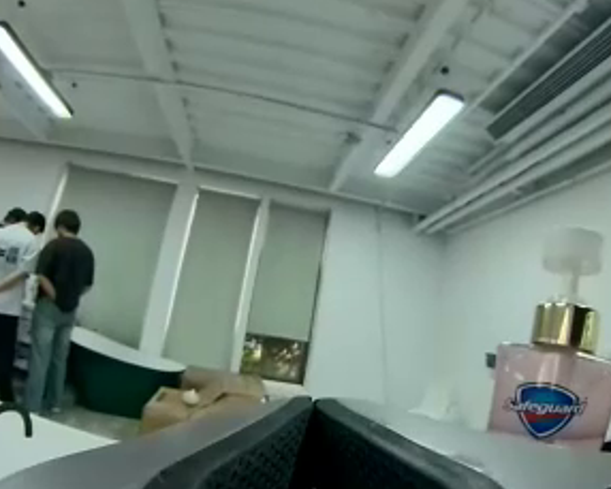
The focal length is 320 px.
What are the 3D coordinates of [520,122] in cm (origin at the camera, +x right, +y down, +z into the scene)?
(149.3, -84.6, 192.7)

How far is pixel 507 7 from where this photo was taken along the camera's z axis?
1.34 metres

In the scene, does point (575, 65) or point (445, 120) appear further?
point (445, 120)

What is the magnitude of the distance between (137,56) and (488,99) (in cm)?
268.3

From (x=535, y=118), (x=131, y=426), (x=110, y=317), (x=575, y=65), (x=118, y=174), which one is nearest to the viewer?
(x=575, y=65)

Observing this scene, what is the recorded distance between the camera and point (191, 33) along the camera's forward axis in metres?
1.91

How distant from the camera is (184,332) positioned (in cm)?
334.5

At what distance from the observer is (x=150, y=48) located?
1.87m

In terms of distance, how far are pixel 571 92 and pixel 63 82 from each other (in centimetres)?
406.5

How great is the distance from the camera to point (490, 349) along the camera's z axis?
9.122 feet

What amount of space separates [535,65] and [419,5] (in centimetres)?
86.3

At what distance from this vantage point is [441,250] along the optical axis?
155.75 inches

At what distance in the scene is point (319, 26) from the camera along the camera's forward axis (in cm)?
177.3

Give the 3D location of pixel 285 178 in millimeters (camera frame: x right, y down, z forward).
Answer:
(-229, -753, 3600)

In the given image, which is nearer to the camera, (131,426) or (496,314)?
(131,426)

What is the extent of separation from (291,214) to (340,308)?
1266mm

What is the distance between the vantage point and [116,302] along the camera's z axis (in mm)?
3291

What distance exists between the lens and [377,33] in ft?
5.73

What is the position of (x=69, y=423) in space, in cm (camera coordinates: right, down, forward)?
(-185.2, 141.8, 201.0)

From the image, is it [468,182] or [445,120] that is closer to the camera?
[445,120]

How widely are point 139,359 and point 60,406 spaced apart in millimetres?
817

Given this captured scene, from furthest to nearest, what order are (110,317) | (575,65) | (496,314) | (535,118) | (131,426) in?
1. (110,317)
2. (496,314)
3. (131,426)
4. (535,118)
5. (575,65)

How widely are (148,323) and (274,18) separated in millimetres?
3107
